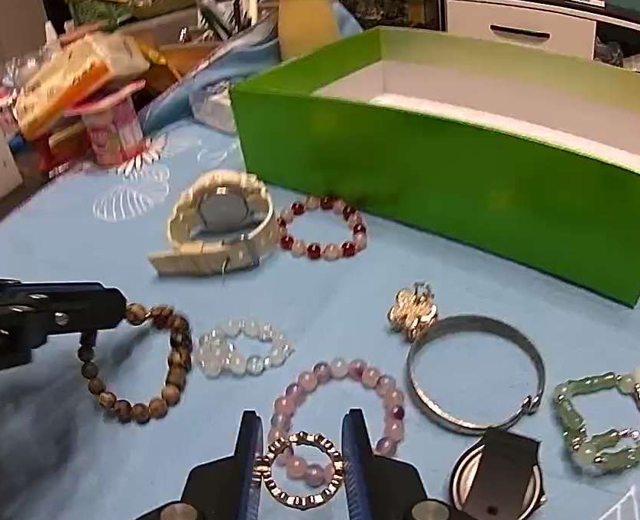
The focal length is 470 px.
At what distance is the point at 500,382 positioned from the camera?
0.18 metres

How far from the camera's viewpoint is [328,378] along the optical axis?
19.5 cm

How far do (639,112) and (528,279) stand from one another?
0.22 meters

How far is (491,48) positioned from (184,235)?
0.30m

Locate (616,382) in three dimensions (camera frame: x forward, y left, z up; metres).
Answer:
(0.171, -0.130, -0.050)

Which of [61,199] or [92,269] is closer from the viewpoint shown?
[92,269]

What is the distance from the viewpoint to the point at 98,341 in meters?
0.23

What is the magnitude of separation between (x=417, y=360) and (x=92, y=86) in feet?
1.22

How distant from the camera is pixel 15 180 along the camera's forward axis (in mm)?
422

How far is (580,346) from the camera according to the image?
19.2cm

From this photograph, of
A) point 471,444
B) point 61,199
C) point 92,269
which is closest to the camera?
point 471,444

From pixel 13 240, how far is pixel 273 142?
23.3cm

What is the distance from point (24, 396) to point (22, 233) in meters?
0.19

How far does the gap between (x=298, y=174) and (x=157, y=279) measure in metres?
0.11

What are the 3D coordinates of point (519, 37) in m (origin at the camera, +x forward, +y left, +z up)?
(1.564, -0.771, 0.880)

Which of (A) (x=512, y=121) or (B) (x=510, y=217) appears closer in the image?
(B) (x=510, y=217)

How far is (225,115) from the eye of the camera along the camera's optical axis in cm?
41.3

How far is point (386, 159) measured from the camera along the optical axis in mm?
256

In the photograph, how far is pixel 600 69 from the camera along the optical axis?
30.9 centimetres

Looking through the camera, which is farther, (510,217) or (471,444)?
(510,217)

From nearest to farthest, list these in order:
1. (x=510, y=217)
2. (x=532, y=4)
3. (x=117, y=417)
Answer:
(x=117, y=417)
(x=510, y=217)
(x=532, y=4)

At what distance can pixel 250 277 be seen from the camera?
25.6cm

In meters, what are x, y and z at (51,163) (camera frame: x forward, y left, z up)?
(0.443, 0.288, 0.111)
